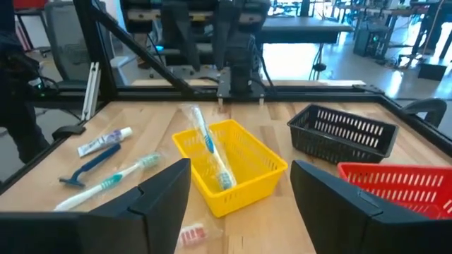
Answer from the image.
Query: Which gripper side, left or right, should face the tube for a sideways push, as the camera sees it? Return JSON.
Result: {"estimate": "left"}
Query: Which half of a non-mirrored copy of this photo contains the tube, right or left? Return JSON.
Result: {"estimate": "left"}
